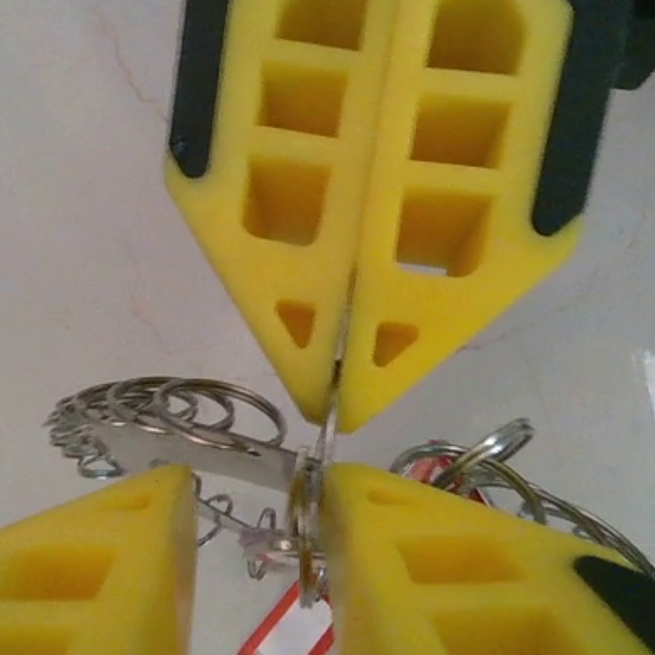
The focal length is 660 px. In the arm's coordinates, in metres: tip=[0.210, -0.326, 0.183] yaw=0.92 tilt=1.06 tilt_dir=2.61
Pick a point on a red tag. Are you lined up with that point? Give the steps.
Red tag: pixel (292, 630)
Going straight down, the gripper lands at: (362, 616)
Error right in the picture ≈ -0.025 m
Error up in the picture ≈ -0.004 m
Picture right, in the arm's axes = (cos(yaw), sin(yaw)) = (cos(0.92), sin(0.92)) = (0.606, 0.796)
Picture up, in the arm's axes = (-sin(yaw), cos(yaw)) = (-0.796, 0.606)
Move = error right × picture right + error up × picture up = -0.025 × (0.606, 0.796) + (-0.004) × (-0.796, 0.606) = (-0.012, -0.022) m
New position = tip + move = (0.210, -0.326) + (-0.012, -0.022) = (0.198, -0.348) m
Length of the move = √((-0.012)² + (-0.022)²) = 0.025 m
Lined up (within 0.02 m)? 0.025 ≥ 0.02, so no
